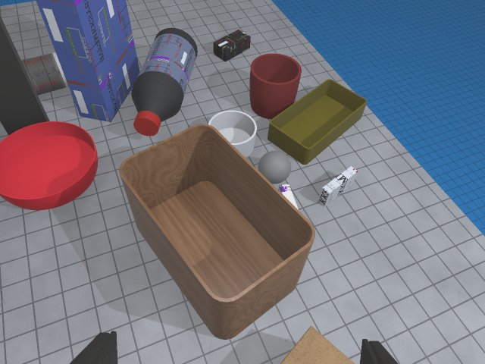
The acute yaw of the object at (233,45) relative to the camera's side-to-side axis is 45°.
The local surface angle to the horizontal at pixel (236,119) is 88°.
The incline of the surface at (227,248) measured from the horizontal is 0°.
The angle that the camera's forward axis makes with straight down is 38°.
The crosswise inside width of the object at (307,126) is 6 cm.
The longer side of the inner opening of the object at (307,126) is 13 cm.
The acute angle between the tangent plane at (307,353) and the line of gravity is 90°.
